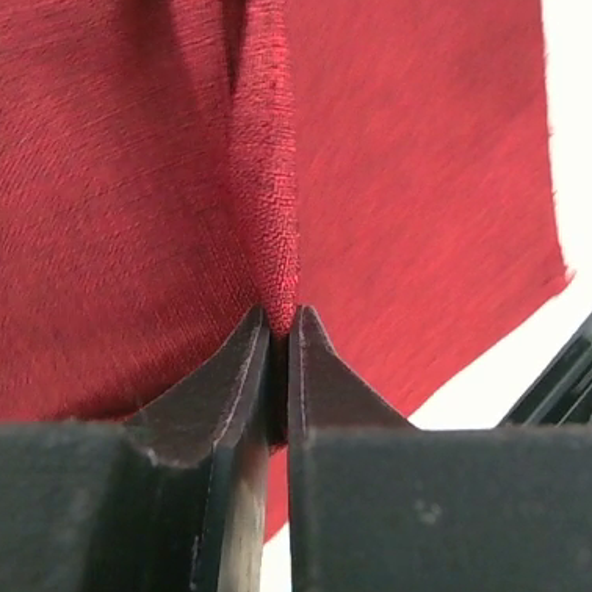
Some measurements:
| lateral gap from the jaws to the cloth at (118, 88) | 43 millimetres left |
| the cloth at (118, 88) axial distance ahead of gripper | 49 millimetres |
